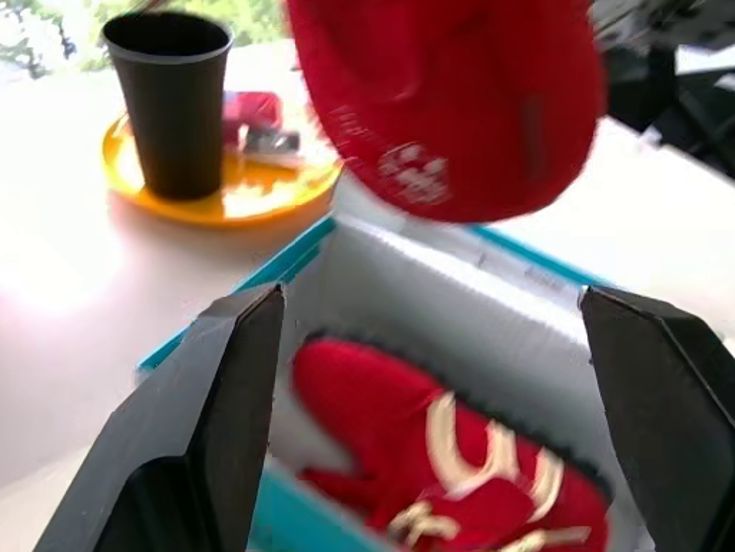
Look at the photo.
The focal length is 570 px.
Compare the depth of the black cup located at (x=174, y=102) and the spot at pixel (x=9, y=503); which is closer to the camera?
the spot at pixel (x=9, y=503)
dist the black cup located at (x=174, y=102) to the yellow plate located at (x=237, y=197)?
98 mm
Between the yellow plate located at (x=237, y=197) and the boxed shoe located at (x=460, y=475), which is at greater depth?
the yellow plate
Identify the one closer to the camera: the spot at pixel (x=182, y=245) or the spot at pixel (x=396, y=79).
the spot at pixel (x=396, y=79)
